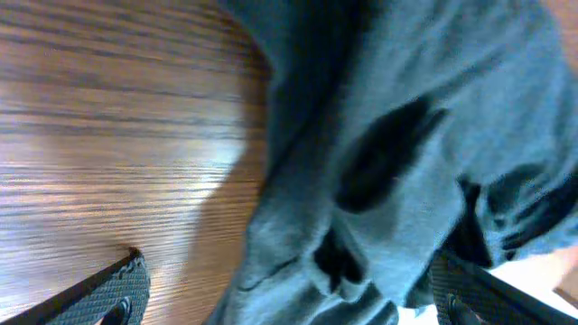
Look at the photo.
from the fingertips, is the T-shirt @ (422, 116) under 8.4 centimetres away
yep
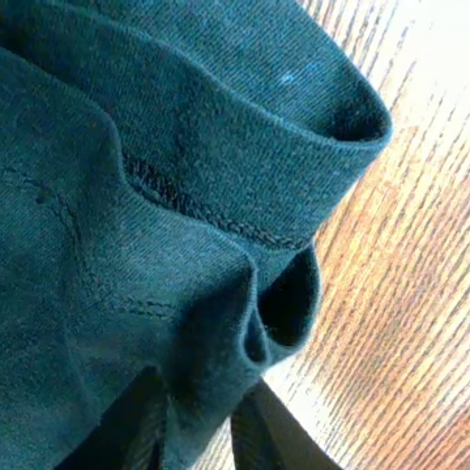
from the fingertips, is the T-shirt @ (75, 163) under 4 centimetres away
nope
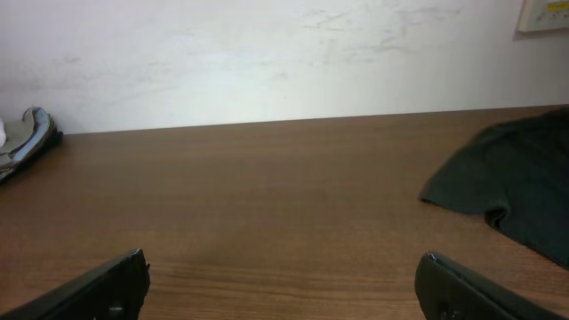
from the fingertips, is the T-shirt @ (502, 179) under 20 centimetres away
nope
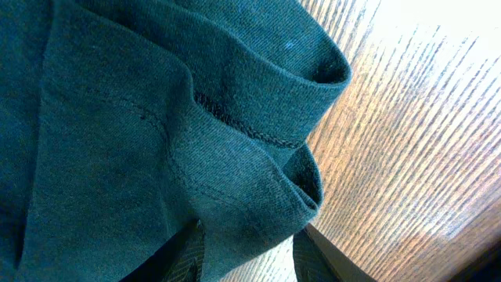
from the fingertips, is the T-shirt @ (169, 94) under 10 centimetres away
yep
